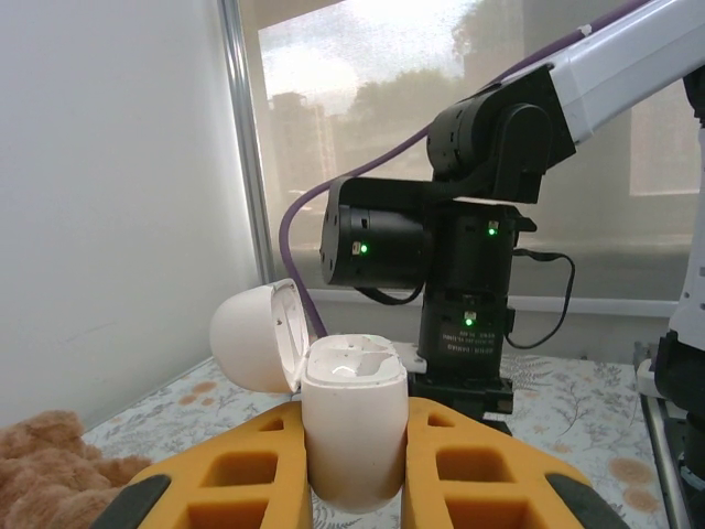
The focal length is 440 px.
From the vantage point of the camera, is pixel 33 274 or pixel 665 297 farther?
pixel 665 297

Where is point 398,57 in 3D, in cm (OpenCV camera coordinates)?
(9.5, -38.8, 81.0)

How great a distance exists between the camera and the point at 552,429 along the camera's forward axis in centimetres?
52.1

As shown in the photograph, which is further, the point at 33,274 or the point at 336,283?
the point at 33,274

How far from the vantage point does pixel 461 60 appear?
0.763 m

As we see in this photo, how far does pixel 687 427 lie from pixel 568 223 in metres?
0.413

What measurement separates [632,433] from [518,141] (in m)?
0.432

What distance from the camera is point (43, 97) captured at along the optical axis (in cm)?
62.5

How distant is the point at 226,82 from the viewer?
0.934 m

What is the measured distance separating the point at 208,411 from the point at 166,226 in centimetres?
35.8

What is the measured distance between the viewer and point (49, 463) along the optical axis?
0.423m

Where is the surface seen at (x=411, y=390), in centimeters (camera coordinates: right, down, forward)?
(4.0, 7.9, 27.2)

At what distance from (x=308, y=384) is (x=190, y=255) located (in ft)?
2.754

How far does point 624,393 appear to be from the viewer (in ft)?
1.885

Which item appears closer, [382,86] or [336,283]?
[336,283]

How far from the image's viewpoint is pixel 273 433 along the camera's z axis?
77 millimetres

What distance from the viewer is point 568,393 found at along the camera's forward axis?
1.934ft

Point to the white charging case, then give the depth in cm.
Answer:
(353,424), 7.4 cm
